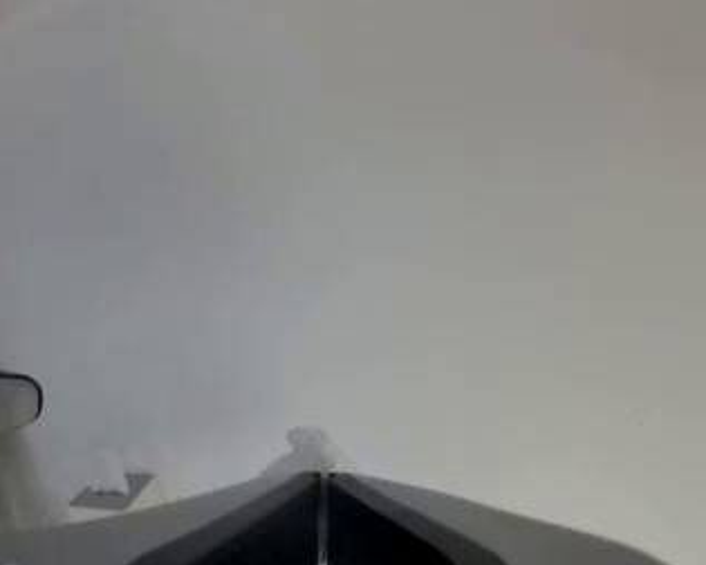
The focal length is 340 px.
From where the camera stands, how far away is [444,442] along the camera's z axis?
0.371 m

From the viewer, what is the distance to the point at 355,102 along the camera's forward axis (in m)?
0.387

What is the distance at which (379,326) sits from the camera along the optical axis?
0.386 meters

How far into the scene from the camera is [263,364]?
421 millimetres

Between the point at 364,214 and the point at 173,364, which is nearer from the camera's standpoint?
the point at 364,214

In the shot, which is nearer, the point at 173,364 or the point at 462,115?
the point at 462,115

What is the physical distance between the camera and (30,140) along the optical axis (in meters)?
0.539

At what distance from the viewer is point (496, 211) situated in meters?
0.355

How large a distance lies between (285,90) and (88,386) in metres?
0.596

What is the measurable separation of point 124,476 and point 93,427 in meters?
0.121

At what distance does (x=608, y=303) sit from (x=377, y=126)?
1.073 feet

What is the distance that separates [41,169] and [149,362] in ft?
1.619

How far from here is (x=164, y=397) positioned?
46.0 centimetres

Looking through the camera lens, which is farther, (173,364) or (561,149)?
(173,364)

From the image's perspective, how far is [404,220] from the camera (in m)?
0.378

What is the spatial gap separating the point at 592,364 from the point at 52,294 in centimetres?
87.2

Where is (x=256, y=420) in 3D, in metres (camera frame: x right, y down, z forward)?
(-0.131, 0.188, 0.426)

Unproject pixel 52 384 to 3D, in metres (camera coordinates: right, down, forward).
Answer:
(-0.605, 0.197, 0.517)

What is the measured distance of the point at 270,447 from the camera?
16.67 inches

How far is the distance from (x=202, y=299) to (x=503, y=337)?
38.4 centimetres

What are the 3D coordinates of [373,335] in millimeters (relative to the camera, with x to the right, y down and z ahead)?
(24, 61, 388)
